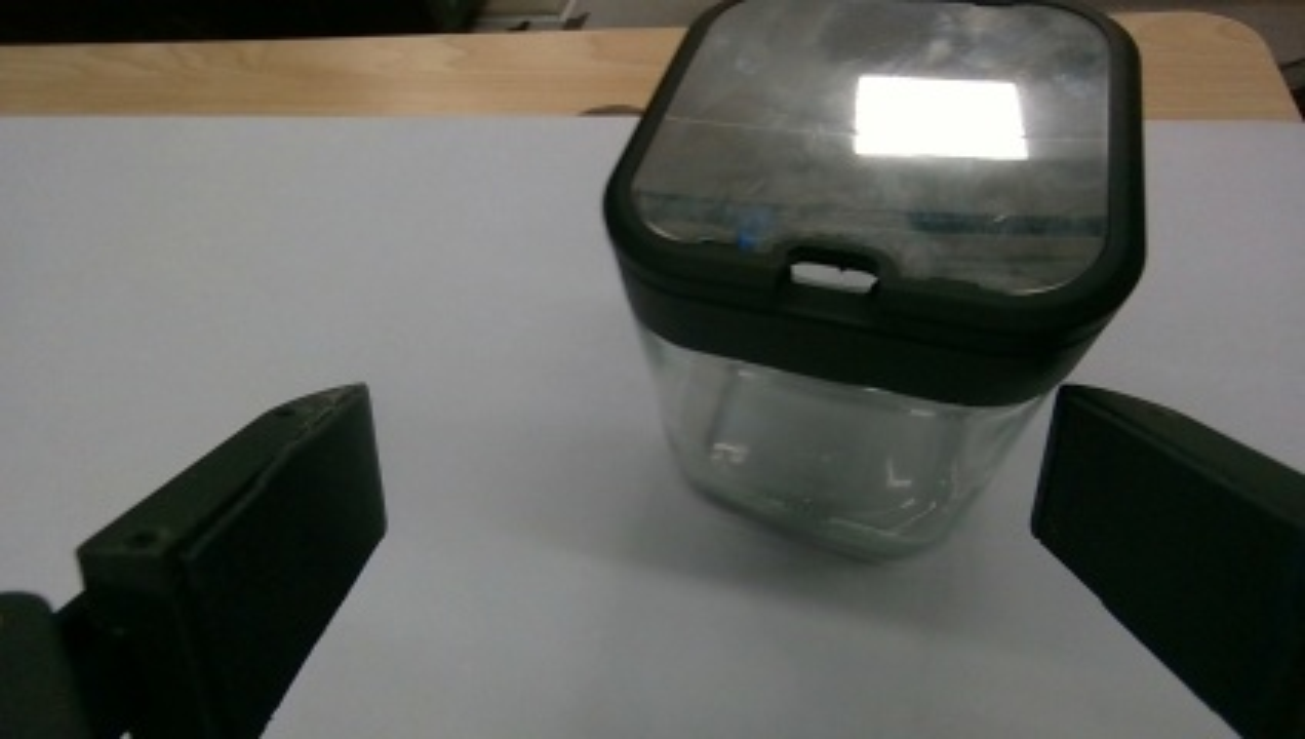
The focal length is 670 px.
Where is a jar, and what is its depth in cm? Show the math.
Location: (872, 263)
Opposite edges: (620, 278), (1137, 278)
Size in the image = 1137 - 620 = 517 px
Real size ≈ 6.8 cm
Distance from the camera = focal length · real size / size in the image = 670 · 6.8 / 517 = 8.8 cm
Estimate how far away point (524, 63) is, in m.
0.322
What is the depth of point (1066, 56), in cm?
10.4
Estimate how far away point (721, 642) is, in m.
0.147
